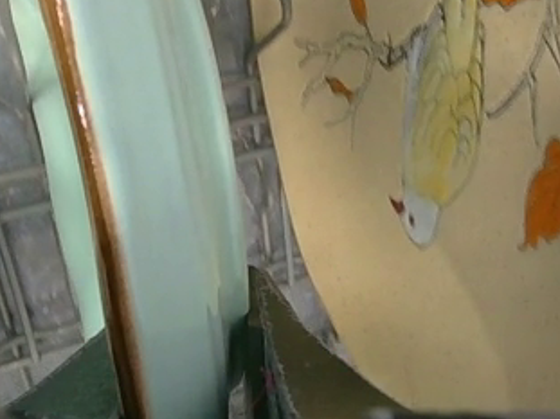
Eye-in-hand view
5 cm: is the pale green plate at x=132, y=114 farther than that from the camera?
yes
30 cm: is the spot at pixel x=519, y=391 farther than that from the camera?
no
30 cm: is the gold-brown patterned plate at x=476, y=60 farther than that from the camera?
no
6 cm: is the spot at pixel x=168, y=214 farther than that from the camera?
yes
